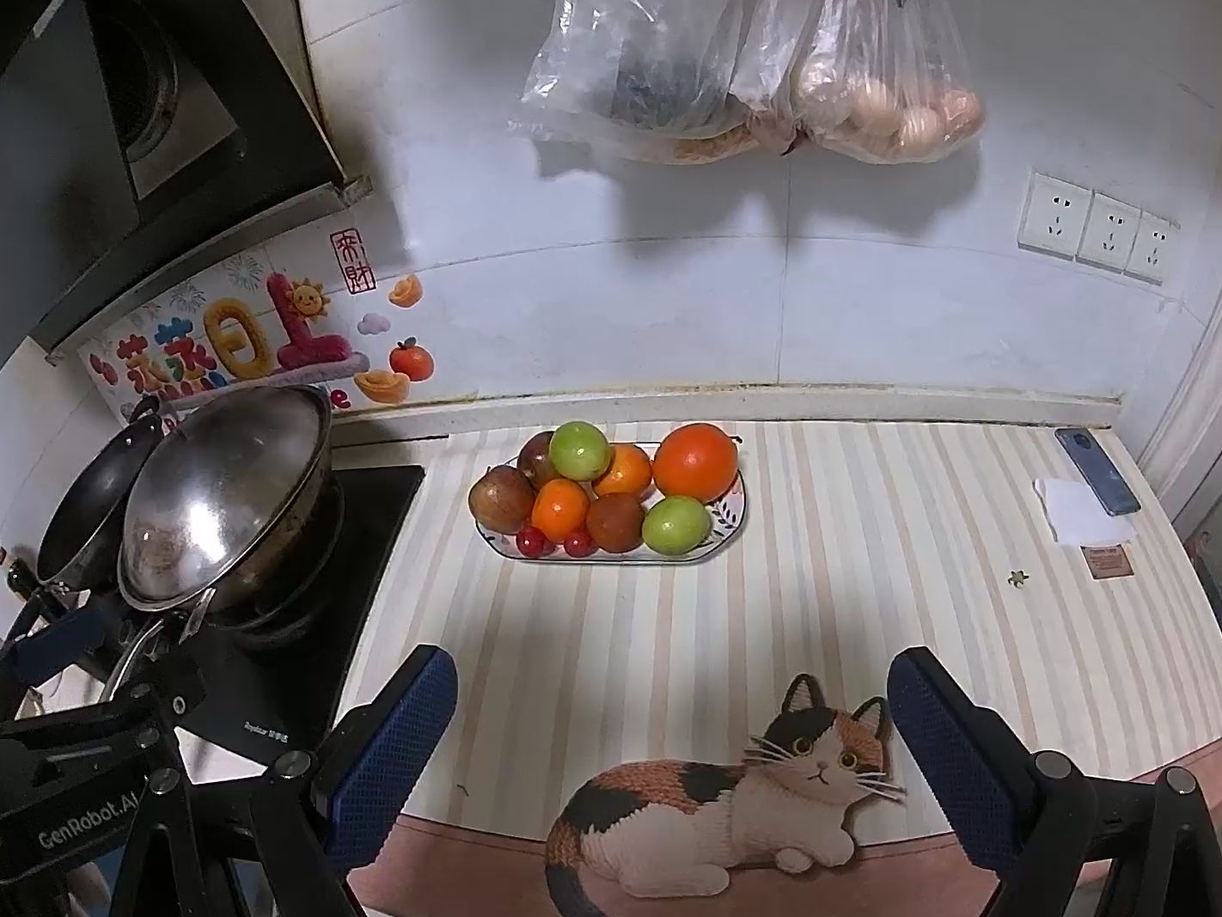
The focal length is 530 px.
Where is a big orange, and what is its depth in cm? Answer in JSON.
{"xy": [695, 461], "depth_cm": 49.6}
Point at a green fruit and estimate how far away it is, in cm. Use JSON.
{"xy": [675, 526], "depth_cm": 46.9}
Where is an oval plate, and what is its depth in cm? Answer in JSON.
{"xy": [728, 510], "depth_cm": 51.8}
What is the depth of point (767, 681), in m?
0.418
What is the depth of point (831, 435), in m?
0.612
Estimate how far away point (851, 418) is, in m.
0.624
